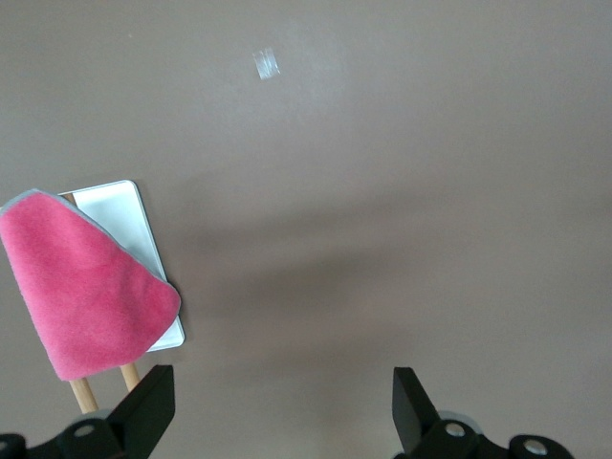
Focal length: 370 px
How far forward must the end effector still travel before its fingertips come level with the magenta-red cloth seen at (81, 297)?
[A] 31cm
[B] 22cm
[B]
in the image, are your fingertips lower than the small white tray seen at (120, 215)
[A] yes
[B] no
[A]
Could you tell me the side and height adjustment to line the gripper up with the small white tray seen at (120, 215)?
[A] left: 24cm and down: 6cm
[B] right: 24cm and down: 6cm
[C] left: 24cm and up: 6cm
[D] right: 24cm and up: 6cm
[C]
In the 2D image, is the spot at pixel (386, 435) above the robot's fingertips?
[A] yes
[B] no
[B]
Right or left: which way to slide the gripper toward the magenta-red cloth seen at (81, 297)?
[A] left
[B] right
[A]
